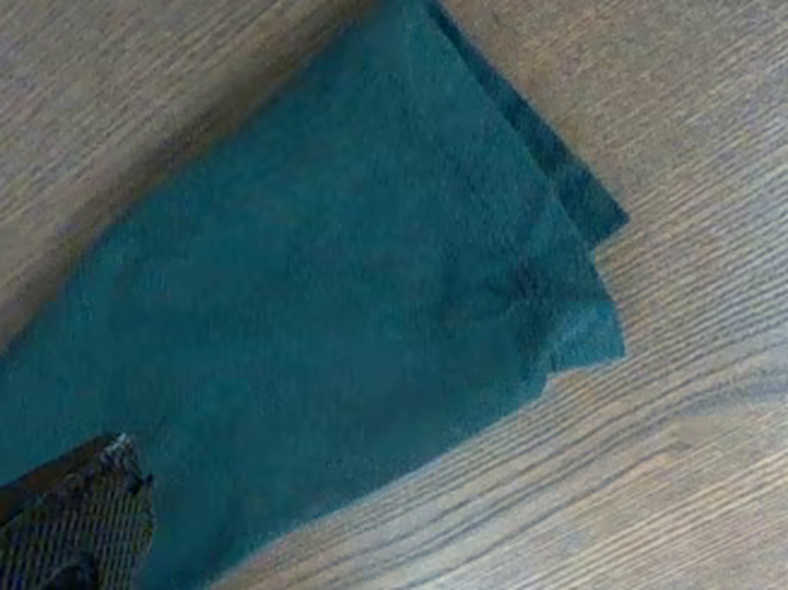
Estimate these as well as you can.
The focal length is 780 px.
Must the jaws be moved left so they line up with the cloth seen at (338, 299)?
Yes

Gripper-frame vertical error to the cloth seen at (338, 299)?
Down by 7.6 cm

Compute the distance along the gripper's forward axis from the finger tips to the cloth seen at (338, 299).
16.0 cm

